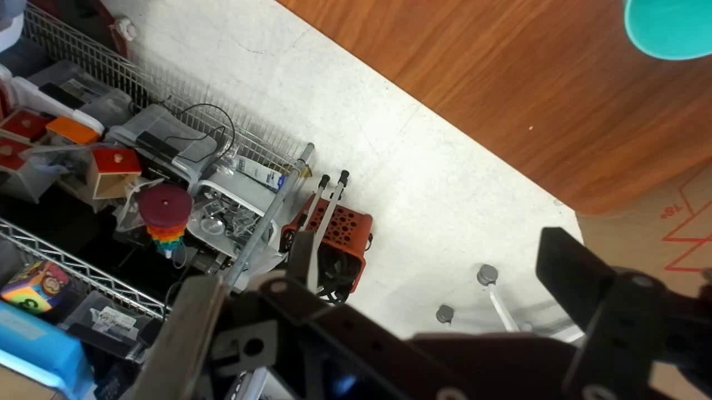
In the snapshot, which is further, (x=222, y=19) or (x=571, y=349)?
(x=222, y=19)

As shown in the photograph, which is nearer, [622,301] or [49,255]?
[622,301]

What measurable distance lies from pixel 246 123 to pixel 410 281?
0.93 meters

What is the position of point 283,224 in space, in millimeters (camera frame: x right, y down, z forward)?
(-247, 85, 1408)

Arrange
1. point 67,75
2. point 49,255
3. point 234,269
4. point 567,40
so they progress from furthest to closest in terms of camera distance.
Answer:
point 67,75
point 234,269
point 49,255
point 567,40

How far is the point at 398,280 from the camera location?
69.42 inches

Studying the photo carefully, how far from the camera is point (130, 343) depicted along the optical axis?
2.832 ft

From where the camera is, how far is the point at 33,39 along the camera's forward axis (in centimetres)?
123.7

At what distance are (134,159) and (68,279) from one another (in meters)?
0.41

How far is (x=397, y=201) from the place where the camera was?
1.43 metres

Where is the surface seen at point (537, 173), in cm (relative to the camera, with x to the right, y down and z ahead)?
(13.8, -2.0, 31.0)

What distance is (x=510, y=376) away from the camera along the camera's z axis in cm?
8.4

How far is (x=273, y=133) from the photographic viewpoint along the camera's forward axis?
4.528 feet

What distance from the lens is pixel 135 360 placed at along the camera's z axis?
2.782ft

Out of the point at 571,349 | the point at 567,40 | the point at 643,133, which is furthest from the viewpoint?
the point at 643,133

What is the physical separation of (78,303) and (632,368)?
104.1cm

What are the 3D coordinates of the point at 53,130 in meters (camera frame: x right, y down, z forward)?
(-0.841, -0.192, 1.135)

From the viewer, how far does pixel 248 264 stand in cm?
144.0

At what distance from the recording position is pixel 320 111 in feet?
4.17

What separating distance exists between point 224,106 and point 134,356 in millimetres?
814

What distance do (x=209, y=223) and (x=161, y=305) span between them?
1.503ft

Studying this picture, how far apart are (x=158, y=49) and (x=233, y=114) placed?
290 millimetres

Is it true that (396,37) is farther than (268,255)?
No
